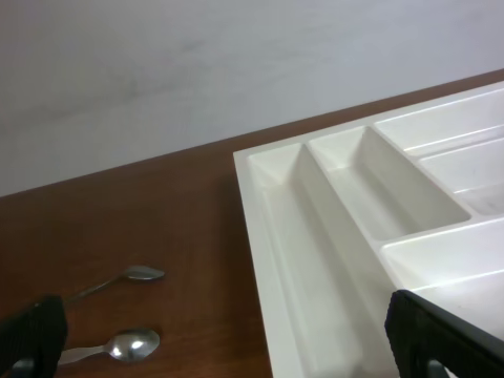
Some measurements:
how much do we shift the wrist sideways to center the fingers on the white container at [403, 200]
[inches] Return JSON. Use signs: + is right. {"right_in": 7}
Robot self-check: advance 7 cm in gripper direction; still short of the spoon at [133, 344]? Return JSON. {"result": true}
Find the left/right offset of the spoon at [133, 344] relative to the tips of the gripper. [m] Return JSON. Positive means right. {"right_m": -0.08}
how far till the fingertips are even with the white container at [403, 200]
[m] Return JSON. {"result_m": 0.24}
